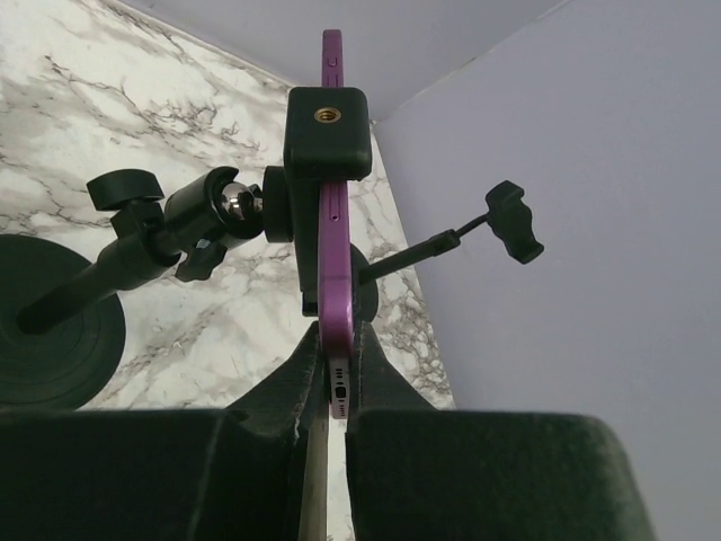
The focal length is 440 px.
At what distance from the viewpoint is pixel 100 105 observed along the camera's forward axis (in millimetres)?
345

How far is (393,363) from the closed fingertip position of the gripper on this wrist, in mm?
410

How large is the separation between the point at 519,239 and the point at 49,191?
36.6 cm

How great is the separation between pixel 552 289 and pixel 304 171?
538 millimetres

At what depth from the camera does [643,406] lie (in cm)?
52.6

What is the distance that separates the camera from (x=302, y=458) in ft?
0.21

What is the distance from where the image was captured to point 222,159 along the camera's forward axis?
1.407ft

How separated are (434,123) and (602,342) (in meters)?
0.40

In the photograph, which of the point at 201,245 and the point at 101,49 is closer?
the point at 201,245

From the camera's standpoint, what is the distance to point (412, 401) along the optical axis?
0.270 feet

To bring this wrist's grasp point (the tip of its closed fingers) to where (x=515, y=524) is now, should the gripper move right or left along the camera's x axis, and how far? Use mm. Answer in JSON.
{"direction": "right", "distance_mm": 17}

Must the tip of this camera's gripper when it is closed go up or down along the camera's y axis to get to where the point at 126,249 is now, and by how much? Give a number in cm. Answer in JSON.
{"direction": "up", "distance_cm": 3.0}

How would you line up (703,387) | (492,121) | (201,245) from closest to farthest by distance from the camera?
(201,245)
(703,387)
(492,121)

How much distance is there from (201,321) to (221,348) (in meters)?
0.03

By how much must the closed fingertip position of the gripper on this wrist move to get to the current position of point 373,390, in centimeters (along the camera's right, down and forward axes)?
(0.9, 0.4, -6.1)

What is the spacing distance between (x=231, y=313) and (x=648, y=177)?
49.8 centimetres

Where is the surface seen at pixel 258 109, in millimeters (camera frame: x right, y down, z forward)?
(-120, -188, 498)

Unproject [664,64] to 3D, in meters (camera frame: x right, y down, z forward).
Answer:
(0.351, -0.247, 0.511)

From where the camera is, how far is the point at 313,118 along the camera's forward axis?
12.7 cm

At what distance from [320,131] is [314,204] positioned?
0.02 meters

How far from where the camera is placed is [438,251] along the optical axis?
43.0cm

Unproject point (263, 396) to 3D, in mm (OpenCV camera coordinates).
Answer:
(-20, 23, 85)

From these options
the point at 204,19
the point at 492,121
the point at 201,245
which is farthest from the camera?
the point at 492,121

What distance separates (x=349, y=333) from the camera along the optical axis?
0.11 m

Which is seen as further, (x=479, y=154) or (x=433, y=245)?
(x=479, y=154)

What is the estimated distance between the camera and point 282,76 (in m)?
0.56

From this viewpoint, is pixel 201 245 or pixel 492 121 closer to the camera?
pixel 201 245
